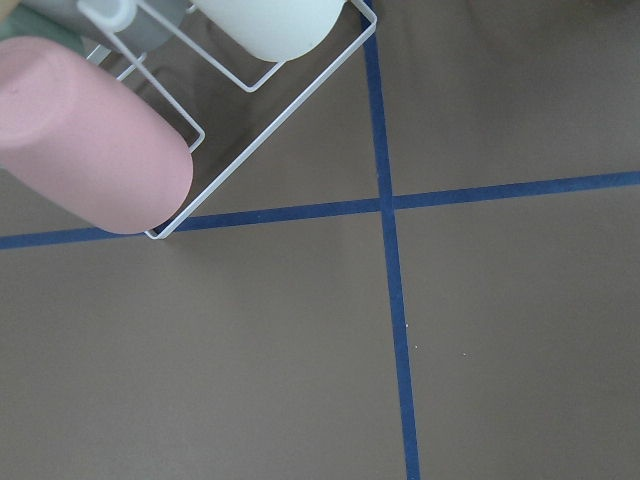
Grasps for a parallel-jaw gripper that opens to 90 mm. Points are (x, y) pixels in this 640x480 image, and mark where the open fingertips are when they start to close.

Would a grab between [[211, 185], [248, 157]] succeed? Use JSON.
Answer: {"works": false, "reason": "too_narrow"}

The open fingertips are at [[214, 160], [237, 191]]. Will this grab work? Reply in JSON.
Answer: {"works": true}

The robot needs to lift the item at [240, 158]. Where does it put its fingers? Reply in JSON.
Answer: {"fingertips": [[218, 148], [243, 193]]}

